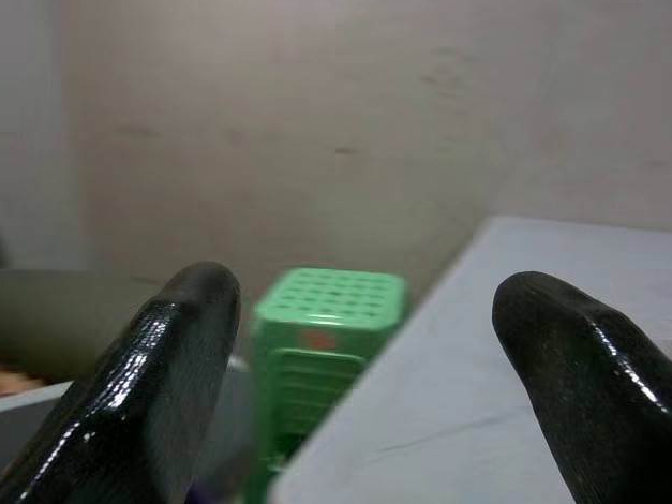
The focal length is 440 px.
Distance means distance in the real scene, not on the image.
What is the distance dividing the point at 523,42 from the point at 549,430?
89.7 cm

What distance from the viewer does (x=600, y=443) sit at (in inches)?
2.61

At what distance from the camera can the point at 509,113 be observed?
83.4cm

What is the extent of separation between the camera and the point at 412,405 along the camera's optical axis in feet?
0.933

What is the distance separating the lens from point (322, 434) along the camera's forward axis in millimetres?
255

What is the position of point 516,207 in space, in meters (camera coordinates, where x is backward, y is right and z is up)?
(-0.865, 0.360, 0.089)

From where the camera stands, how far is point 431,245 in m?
0.952

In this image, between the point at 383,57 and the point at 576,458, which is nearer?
the point at 576,458

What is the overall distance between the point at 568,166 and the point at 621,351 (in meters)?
0.872

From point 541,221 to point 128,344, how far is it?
35.62 inches

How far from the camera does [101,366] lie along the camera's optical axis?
0.204 ft

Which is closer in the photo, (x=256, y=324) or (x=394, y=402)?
(x=394, y=402)

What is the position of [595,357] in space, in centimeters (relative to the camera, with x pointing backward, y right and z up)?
(-6.8, 4.1, -1.7)

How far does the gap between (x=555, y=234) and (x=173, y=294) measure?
0.822 metres

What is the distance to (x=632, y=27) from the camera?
0.779 m

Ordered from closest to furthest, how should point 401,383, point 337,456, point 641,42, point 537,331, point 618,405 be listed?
1. point 618,405
2. point 537,331
3. point 337,456
4. point 401,383
5. point 641,42

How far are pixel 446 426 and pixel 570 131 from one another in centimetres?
74.1

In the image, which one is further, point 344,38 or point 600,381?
point 344,38

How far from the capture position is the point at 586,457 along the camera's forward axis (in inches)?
2.73

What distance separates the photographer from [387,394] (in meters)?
0.297

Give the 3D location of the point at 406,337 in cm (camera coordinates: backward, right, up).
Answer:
(-37.4, 6.1, -7.3)

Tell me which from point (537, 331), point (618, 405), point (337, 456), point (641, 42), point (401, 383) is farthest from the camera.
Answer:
point (641, 42)

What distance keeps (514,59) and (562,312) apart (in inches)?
34.58
